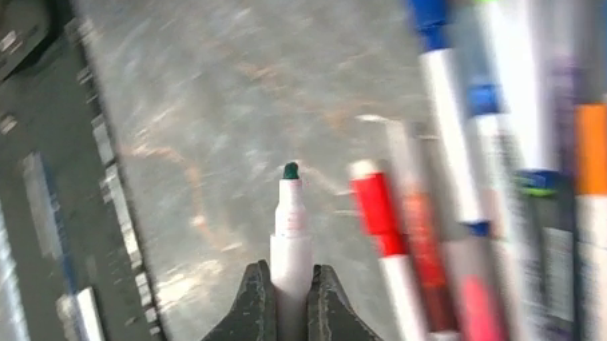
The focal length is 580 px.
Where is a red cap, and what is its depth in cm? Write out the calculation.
Position in the image: (367, 175)
Opposite edges: (363, 160), (389, 255)
Apparent size = sqrt((389 - 363)^2 + (255 - 160)^2) = 98 px
True size: about 3.9 cm
Distance = focal length * true size / apparent size = 580 * 3.9 / 98 = 23.1 cm
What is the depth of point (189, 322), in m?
0.30
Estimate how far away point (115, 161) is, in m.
0.33
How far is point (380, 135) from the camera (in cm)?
24.1
